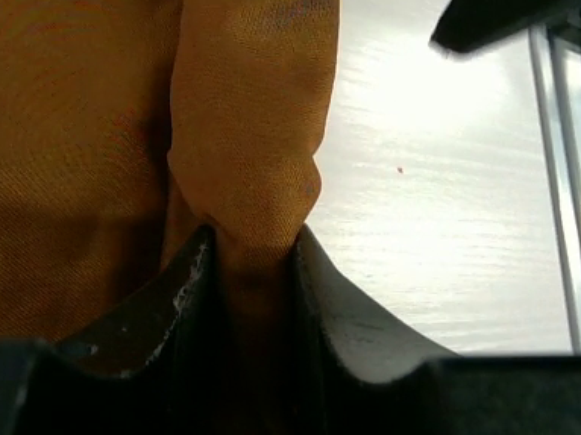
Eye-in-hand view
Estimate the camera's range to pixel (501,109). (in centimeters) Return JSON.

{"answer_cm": 25.6}

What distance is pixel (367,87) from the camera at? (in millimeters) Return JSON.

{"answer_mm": 210}

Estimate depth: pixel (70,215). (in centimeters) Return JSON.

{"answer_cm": 13.8}

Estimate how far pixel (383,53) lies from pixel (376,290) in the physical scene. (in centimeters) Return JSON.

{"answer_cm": 8.7}

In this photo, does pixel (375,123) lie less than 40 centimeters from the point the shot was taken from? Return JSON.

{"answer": true}

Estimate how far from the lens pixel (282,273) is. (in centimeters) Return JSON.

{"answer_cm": 13.1}

